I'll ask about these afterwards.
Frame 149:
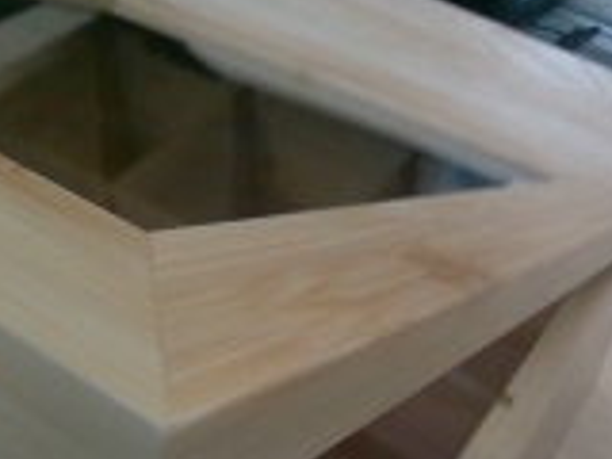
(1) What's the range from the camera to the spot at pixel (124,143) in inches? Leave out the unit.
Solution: 12.7
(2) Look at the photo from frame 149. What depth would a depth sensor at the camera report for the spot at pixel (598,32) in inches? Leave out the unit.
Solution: 68.9
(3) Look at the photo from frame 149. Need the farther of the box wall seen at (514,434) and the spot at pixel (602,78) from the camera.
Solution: spot at pixel (602,78)
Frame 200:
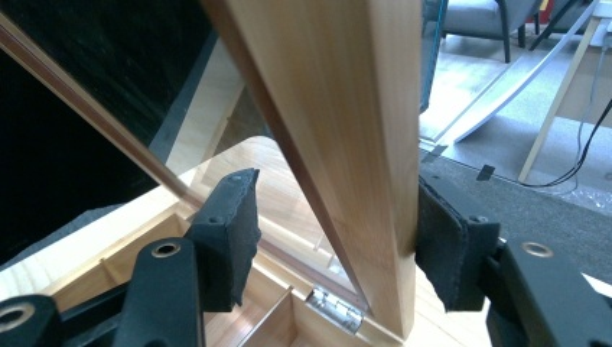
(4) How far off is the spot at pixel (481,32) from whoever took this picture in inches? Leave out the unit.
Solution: 82.2
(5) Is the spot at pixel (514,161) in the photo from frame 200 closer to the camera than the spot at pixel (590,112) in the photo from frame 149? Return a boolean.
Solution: False
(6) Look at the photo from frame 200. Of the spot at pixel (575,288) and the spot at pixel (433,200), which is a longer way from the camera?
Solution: spot at pixel (433,200)
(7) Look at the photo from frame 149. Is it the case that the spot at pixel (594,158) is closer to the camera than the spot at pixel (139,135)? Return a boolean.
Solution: False
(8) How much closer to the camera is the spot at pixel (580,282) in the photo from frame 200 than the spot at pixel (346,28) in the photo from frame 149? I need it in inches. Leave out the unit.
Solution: 16.6
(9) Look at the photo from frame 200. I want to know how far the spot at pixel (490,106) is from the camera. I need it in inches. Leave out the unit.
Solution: 77.7
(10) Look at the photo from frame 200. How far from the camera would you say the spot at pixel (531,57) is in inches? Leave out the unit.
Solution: 100.8
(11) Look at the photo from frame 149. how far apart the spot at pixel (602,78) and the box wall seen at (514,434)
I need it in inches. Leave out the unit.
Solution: 12.1
